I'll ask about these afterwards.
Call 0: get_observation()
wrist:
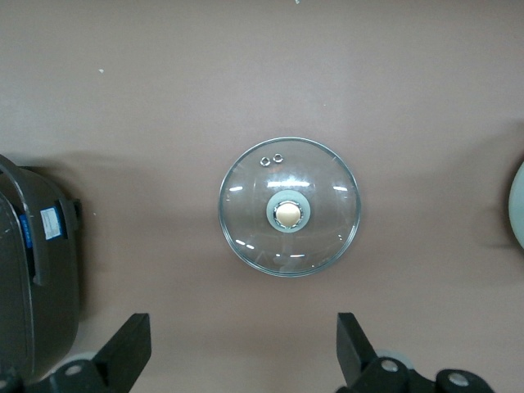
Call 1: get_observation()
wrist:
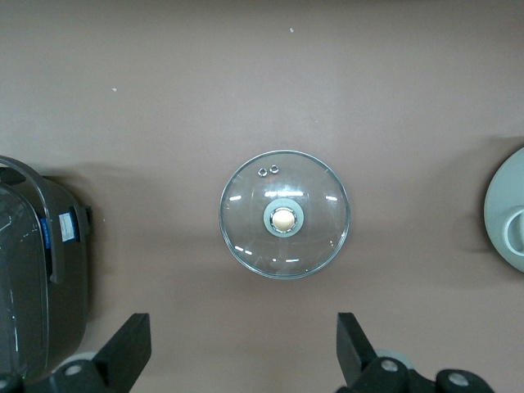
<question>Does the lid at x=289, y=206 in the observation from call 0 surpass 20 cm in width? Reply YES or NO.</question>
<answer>YES</answer>
